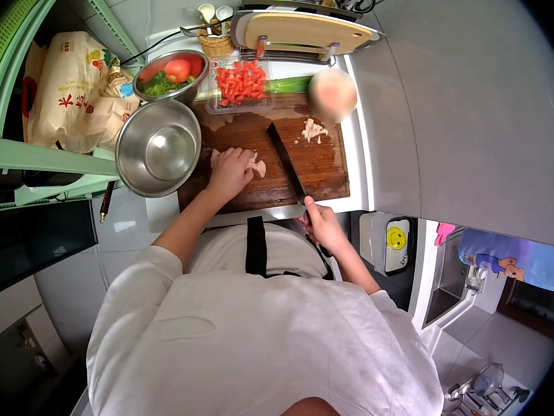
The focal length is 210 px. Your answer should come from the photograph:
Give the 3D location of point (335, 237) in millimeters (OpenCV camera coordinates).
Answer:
(111, 55, 392)

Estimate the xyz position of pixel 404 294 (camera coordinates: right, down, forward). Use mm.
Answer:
(547, 366, 736)

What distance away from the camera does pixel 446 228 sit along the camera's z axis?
63.3 centimetres

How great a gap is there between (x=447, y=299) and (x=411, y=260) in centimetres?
62.9

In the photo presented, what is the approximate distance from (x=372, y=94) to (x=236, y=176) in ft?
1.482

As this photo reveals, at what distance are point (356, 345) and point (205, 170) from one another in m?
0.457

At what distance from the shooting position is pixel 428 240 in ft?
2.142

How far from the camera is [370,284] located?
0.365 metres

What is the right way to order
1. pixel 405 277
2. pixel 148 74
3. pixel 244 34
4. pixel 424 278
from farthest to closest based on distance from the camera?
1. pixel 405 277
2. pixel 424 278
3. pixel 148 74
4. pixel 244 34

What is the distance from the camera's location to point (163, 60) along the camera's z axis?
0.382 m

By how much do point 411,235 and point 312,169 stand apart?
554 mm

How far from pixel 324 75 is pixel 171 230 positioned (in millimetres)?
548

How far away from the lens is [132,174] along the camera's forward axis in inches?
15.32

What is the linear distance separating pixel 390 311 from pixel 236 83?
59.7cm

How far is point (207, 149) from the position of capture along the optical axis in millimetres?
478

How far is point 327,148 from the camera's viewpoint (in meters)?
0.531

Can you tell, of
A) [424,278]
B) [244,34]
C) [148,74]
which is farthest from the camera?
[424,278]

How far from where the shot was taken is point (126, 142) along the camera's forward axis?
0.368 metres

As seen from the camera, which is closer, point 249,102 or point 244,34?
point 244,34

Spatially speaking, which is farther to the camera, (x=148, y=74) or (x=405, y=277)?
(x=405, y=277)

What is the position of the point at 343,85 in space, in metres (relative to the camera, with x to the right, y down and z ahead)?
(0.189, -0.336, 0.499)

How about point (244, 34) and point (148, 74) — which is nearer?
point (244, 34)

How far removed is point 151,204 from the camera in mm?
473
